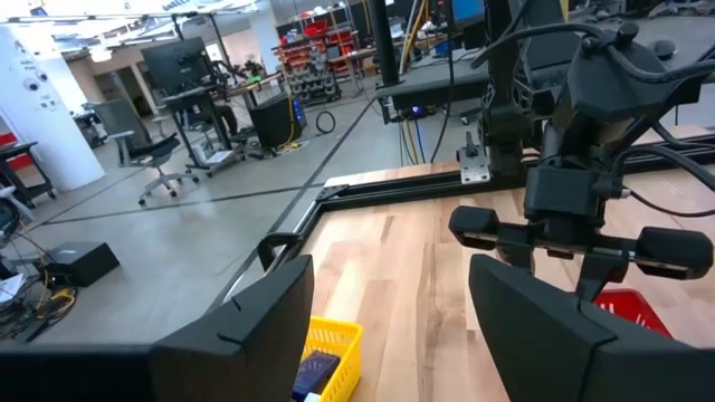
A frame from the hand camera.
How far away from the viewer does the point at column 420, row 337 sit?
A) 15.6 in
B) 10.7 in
A
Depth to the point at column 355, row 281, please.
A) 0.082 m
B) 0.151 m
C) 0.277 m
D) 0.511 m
D
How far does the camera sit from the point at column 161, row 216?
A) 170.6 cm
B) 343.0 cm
B
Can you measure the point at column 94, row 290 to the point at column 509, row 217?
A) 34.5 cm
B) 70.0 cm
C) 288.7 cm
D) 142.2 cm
C
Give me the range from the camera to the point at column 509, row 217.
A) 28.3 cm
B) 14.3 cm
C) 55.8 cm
C
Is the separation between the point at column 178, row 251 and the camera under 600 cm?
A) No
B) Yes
B
